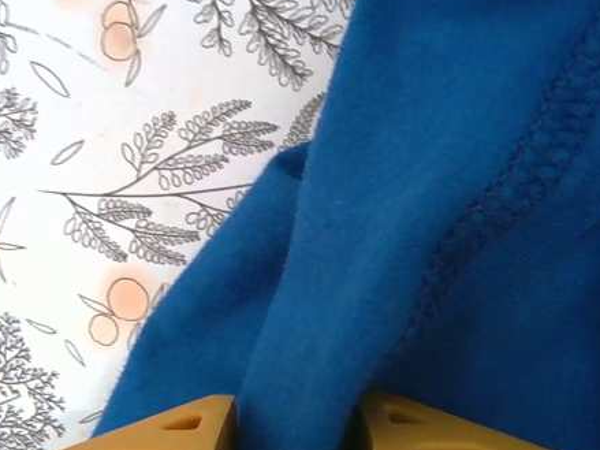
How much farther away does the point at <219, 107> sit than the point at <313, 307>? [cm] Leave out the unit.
3.1
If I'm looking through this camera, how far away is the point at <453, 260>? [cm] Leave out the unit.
7.7
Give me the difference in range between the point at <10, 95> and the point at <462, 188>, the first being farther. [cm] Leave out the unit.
5.9
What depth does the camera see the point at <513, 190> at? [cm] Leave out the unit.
7.3
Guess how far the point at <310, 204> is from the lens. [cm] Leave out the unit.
8.8
